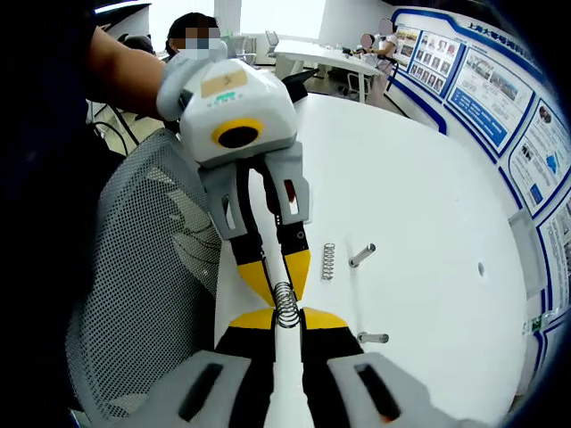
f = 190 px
Comparing point column 392, row 144 and the spare spring at column 328, row 260, the more distant object is point column 392, row 144.
Comparing point column 315, row 83 and point column 194, row 336, the more distant object is point column 315, row 83.
Comparing point column 221, row 123 and point column 341, row 65, the more distant object is point column 341, row 65.
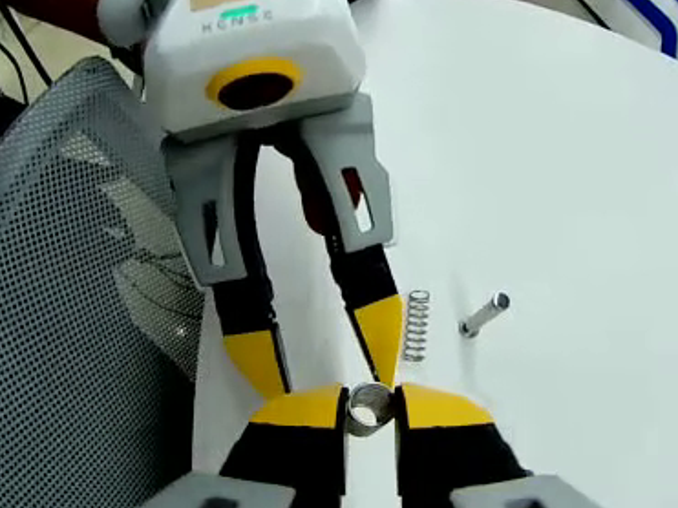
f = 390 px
Comparing point column 444, row 95 and the loose spring at column 415, row 324, the more distant object is point column 444, row 95.
Comparing point column 92, row 90 and point column 667, row 329, the more distant object is point column 667, row 329.
Comparing point column 620, row 148 and point column 275, row 337, the more distant object is point column 620, row 148.
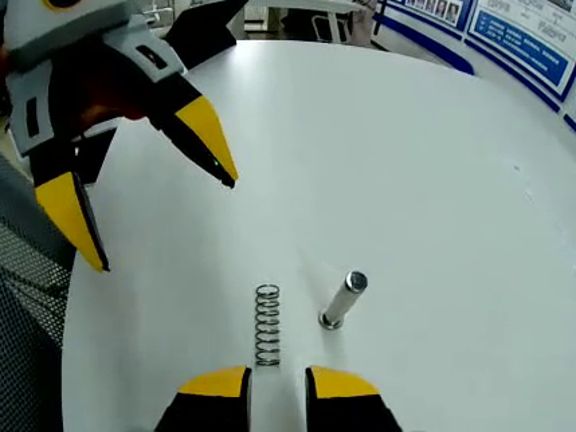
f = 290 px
Comparing point column 386, row 48 and the pin at column 341, row 301, the more distant object is point column 386, row 48.
Comparing point column 349, row 43 and point column 406, row 282, the more distant object is point column 349, row 43.
Comparing point column 380, row 140 and the spring at column 267, row 326, the more distant object is point column 380, row 140.
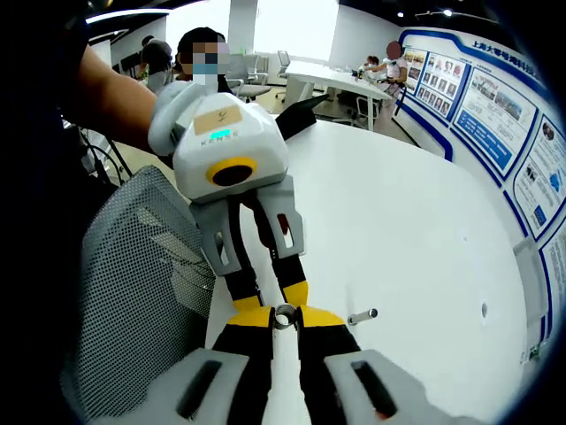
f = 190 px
Comparing the pin at column 362, row 316 and point column 237, row 83, the more distant object is point column 237, row 83.
Comparing point column 242, row 262 and point column 354, row 367, the more distant object is point column 242, row 262.
Comparing point column 219, row 291 and point column 306, row 294, the more distant object is point column 219, row 291.
